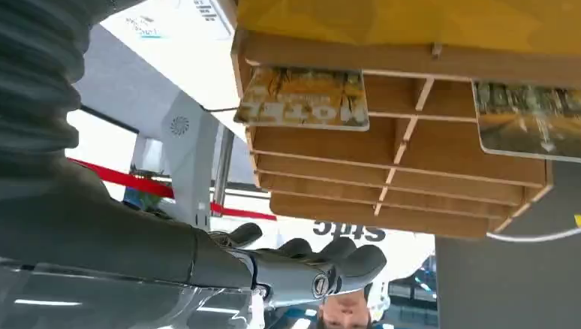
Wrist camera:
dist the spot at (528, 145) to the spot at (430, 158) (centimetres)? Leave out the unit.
8.3
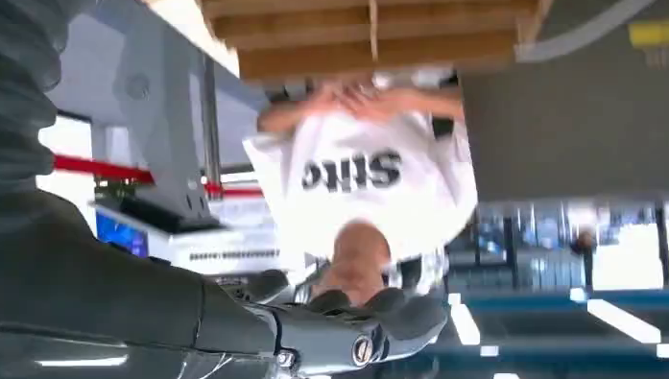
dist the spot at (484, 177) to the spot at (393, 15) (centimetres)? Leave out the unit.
13.3
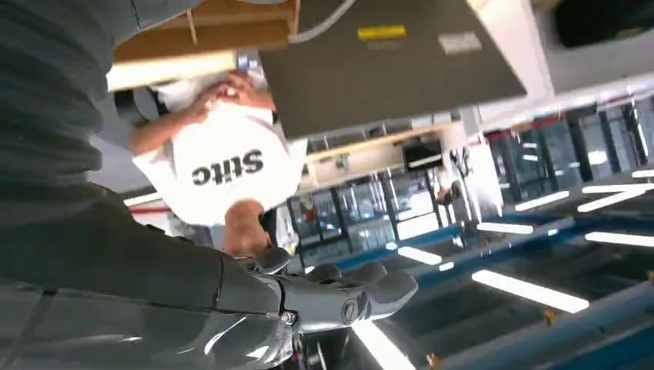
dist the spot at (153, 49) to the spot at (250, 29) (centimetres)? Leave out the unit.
9.3
